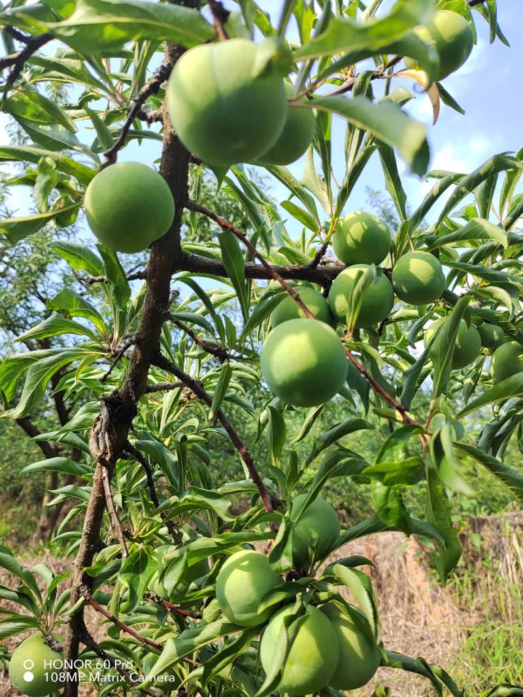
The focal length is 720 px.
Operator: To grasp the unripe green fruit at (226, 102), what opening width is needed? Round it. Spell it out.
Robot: Five centimetres
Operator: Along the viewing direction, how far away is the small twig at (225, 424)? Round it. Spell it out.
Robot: Forty-seven centimetres
